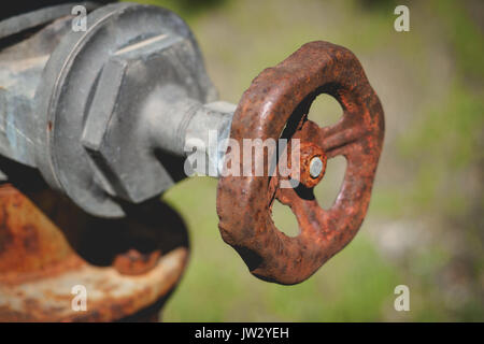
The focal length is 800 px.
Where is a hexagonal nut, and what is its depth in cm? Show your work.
Pixel: (131, 120)
Edges: (114, 196), (166, 34)
Size in the image = sqrt((166 - 114)^2 + (196 - 34)^2) = 170 px
Actual size ≈ 5.1 cm
Depth = focal length * actual size / size in the image = 800 * 5.1 / 170 = 24.0 cm
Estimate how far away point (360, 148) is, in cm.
24.1
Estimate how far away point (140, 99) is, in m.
0.241
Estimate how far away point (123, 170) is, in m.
0.241
